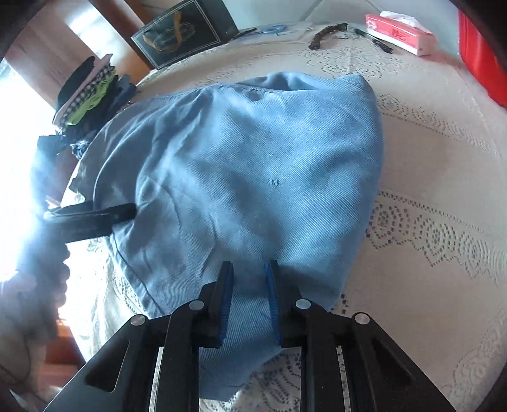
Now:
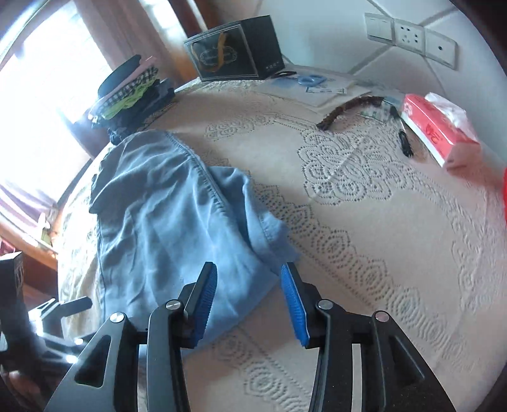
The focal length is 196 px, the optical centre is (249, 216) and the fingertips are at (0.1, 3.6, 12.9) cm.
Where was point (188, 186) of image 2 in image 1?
[221, 104]
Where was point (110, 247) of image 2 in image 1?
[131, 227]
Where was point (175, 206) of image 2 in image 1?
[213, 126]
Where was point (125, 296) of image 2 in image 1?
[186, 269]
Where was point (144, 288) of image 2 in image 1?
[217, 236]
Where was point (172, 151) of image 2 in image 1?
[175, 99]
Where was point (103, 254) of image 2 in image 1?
[121, 241]
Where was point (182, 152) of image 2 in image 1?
[190, 92]
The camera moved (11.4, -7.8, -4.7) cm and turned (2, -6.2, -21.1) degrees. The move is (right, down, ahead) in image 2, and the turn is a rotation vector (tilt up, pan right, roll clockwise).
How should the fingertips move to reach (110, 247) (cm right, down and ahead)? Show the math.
In image 1: (131, 227)
Lens distortion: too large to triangulate
Depth ~ 24.0 cm
Right of the camera ~ -21.1 cm
Down from the camera ~ 4.8 cm
Offset = (right, down, depth) - fingertips = (-21.1, 4.8, 24.0) - (0.1, 3.6, 12.9) = (-21.2, 1.2, 11.1) cm
Between the fingers? no
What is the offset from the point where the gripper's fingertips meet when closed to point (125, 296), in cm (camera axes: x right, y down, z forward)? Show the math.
In image 1: (186, 269)
Lens distortion: too large to triangulate
Depth ~ 19.7 cm
Right of the camera ~ -15.7 cm
Down from the camera ~ 10.2 cm
Offset = (right, down, depth) - fingertips = (-15.7, 10.2, 19.7) - (0.1, 3.6, 12.9) = (-15.8, 6.6, 6.8) cm
Between the fingers? no
